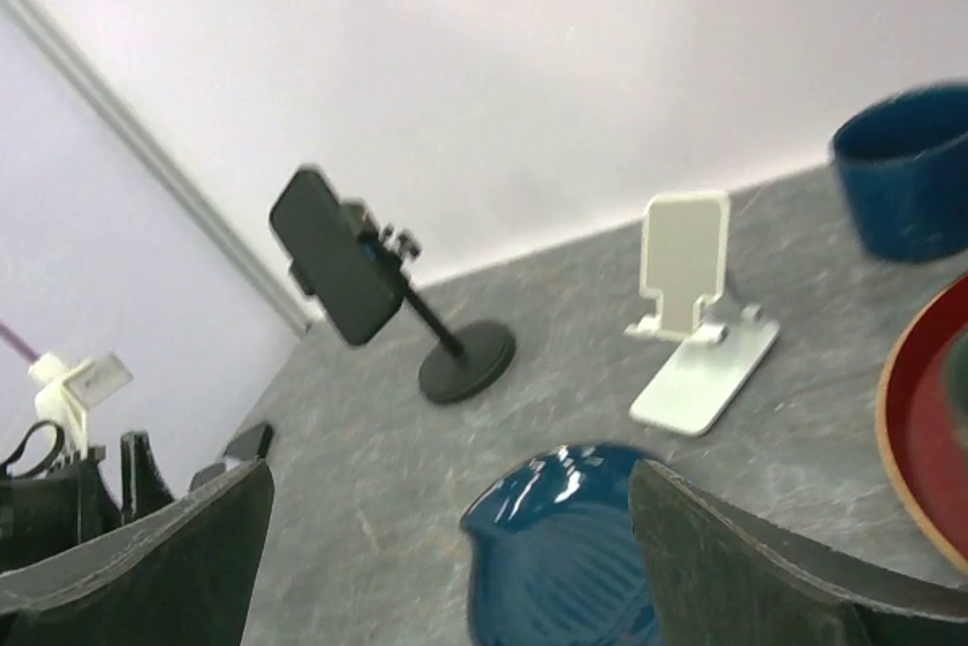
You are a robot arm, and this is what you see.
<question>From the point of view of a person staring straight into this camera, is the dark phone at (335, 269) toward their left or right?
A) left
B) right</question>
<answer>B) right</answer>
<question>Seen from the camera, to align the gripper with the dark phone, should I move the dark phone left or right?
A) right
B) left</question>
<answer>A) right</answer>
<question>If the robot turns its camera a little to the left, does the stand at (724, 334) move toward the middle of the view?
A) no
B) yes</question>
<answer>A) no</answer>
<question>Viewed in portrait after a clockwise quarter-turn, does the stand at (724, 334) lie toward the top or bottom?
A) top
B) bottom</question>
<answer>B) bottom</answer>
